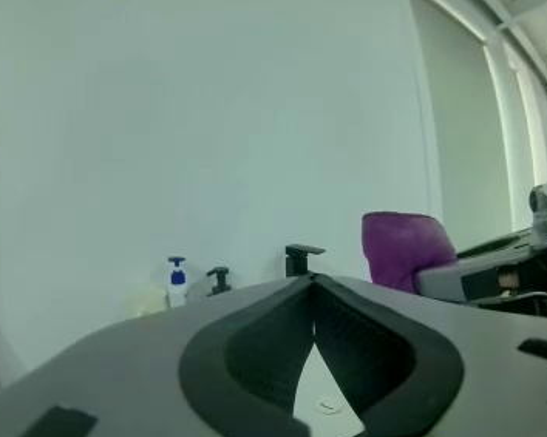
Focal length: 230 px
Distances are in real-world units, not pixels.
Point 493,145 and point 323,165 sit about 1.677 meters from each other.
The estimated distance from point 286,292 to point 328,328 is 0.025 meters.
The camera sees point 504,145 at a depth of 1.350 meters.
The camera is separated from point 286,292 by 0.102 meters.
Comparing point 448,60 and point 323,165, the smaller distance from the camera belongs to point 323,165.
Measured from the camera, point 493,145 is 1.269 meters away.
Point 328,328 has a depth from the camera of 0.102 meters.
